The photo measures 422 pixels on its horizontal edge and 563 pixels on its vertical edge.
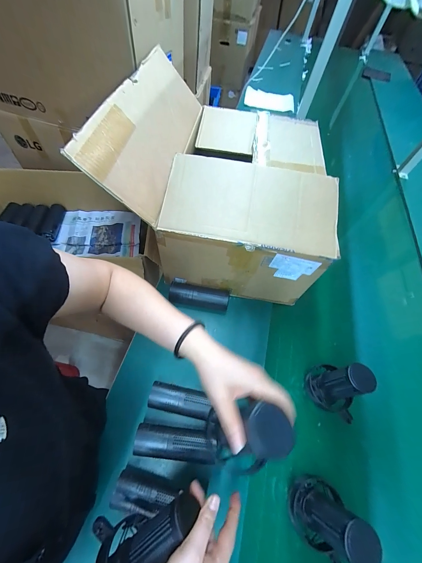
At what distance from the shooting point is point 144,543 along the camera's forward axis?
0.955ft

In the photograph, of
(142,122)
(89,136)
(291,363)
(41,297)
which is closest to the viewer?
(41,297)

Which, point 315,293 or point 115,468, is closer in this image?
point 115,468

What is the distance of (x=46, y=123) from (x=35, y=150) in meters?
0.156

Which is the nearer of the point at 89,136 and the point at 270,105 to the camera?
the point at 89,136

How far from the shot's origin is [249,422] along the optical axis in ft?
0.881

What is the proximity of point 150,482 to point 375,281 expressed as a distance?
71.77 inches

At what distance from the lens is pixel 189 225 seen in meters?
0.480

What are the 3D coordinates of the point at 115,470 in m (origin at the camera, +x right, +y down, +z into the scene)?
(-0.187, 0.366, 0.449)

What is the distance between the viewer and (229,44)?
167.5 centimetres

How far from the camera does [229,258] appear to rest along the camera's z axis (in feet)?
1.702

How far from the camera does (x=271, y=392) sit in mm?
280

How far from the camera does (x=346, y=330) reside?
2.006 ft

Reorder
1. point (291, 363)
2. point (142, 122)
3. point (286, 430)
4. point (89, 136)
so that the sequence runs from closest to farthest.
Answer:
point (286, 430) < point (89, 136) < point (142, 122) < point (291, 363)

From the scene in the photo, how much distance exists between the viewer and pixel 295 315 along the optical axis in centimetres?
66.3

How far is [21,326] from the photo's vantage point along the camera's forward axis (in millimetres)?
196

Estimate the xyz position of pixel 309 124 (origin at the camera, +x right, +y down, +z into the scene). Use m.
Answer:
(0.322, -0.516, 0.735)

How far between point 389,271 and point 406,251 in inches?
6.47

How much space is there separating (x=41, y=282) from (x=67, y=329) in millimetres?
1239

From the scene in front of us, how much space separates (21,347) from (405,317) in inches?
73.88

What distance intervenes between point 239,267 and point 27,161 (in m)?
1.039

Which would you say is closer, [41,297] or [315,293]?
[41,297]

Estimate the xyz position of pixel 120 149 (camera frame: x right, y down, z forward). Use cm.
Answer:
(-18.2, -26.7, 44.7)
